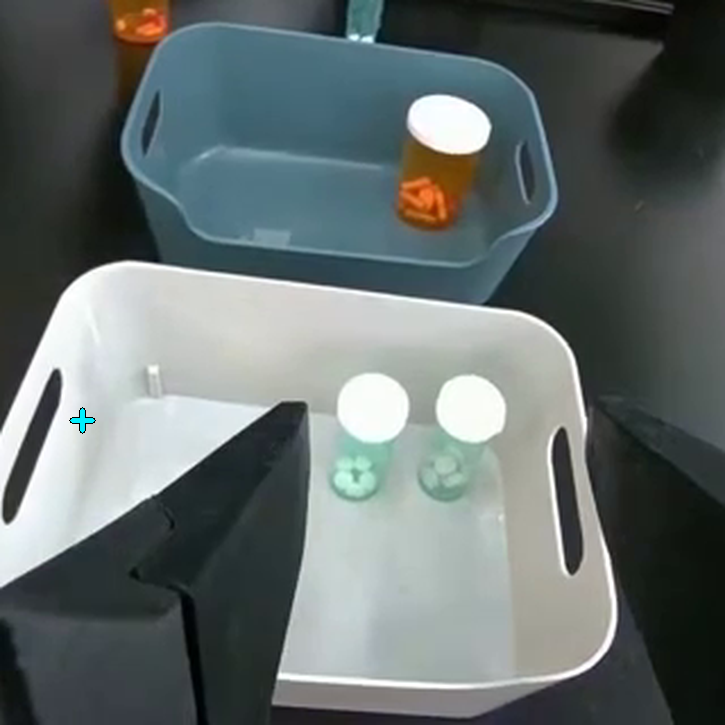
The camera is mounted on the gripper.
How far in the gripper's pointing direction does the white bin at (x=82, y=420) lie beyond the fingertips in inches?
About 6.2 in, forward only.

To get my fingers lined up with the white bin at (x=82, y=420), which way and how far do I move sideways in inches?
5.3 in to the left to line up with the white bin at (x=82, y=420).

